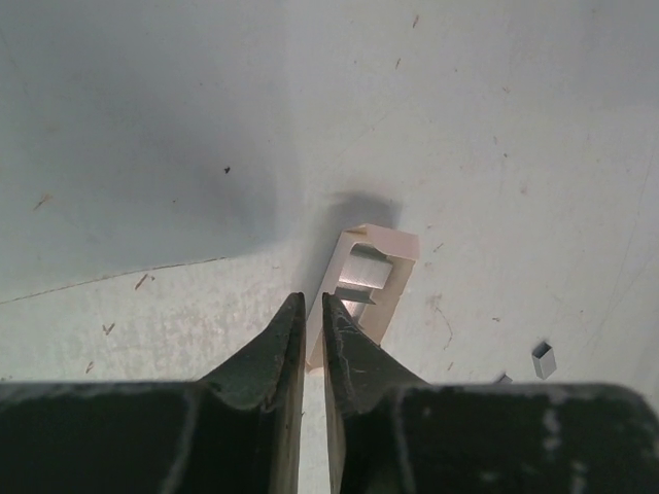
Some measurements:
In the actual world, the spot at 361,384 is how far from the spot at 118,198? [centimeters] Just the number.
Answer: 9.5
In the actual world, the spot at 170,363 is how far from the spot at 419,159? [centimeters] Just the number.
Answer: 12.4
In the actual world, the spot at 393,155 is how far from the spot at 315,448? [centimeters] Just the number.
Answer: 14.7
